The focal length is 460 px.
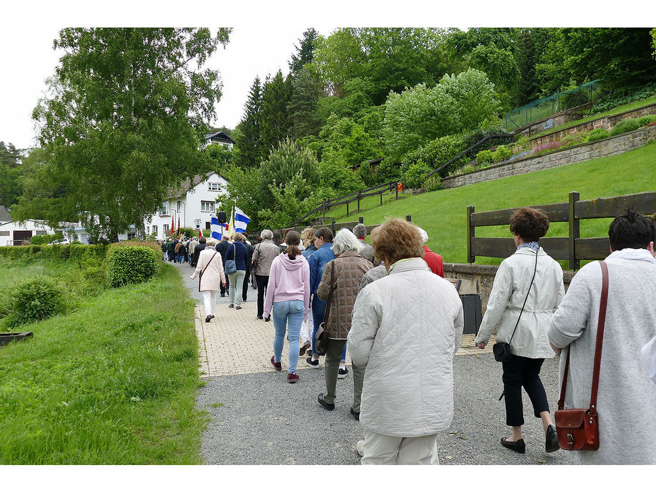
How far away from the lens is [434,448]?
2688mm

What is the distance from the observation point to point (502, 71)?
40.3 m

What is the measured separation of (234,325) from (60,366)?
370 cm

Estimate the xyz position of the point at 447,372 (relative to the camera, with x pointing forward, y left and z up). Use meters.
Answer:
(2.65, -0.69, -0.74)

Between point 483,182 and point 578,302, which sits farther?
point 483,182

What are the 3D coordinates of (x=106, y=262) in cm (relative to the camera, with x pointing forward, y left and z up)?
(2138, 1040, -76)

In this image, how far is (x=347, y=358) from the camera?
722cm

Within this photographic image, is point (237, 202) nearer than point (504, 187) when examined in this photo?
No

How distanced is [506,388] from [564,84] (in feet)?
147

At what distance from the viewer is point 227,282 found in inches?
632

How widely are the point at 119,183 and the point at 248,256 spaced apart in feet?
54.0

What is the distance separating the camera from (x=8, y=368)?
24.9 ft

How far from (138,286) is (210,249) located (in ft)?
25.0

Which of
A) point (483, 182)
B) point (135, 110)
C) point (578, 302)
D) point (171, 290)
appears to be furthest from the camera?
point (135, 110)

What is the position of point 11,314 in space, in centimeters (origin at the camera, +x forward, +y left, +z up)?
(1402, 974, -212)

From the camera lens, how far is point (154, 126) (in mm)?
24547

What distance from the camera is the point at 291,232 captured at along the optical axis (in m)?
6.26

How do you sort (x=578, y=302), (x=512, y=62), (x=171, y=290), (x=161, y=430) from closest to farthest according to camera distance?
(x=578, y=302)
(x=161, y=430)
(x=171, y=290)
(x=512, y=62)

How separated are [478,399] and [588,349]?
2.85m

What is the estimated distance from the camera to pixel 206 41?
26.2m

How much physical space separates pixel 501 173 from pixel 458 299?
64.8 ft

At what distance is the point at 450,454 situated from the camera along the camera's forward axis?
378cm

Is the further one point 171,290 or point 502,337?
point 171,290
